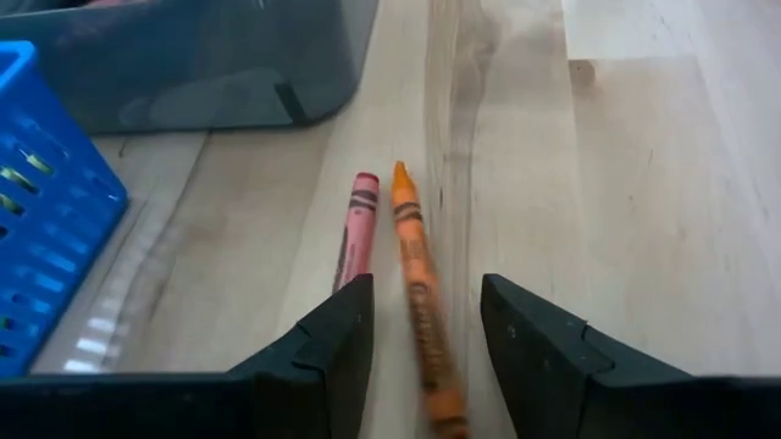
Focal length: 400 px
**Question:** Estimate how far from the lens the blue bin @ 44,209 is. Use inches. No need to be exact. Say it as you would aloud.
**Answer:** five inches

**Question:** Before approaching the blue bin @ 44,209, how far must I move horizontally and vertically to be lined up in inches? No need to be exact. Say it as you would aloud.
**Answer:** five inches left / one inch up

